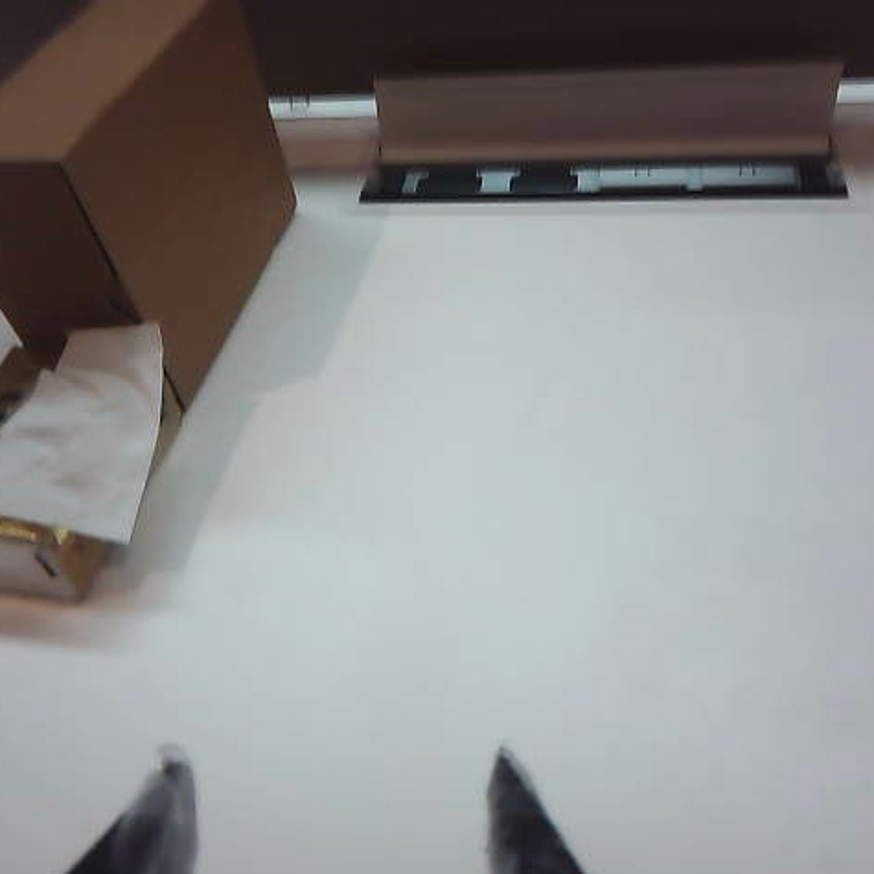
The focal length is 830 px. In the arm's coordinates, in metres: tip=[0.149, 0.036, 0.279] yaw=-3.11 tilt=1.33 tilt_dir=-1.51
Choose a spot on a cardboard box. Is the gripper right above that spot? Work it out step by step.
Cardboard box: at (113, 192)
Spot straight below the gripper: below the picture
Error right in the picture ≈ -0.181 m
Error up in the picture ≈ 0.365 m
Picture right, in the arm's axes = (cos(yaw), sin(yaw)) = (cos(-3.11), sin(-3.11)) = (-1.000, -0.032)
Picture up, in the arm's axes = (-sin(yaw), cos(yaw)) = (0.032, -1.000)
Move = error right × picture right + error up × picture up = -0.181 × (-1.000, -0.032) + 0.365 × (0.032, -1.000) = (0.193, -0.359) m
Goal = tip + move = (0.149, 0.036) + (0.193, -0.359) = (0.342, -0.323) m
Distance to move = √(0.193² + (-0.359)²) = 0.408 m
Lined up (within 0.02 m)? 0.408 ≥ 0.02, so no
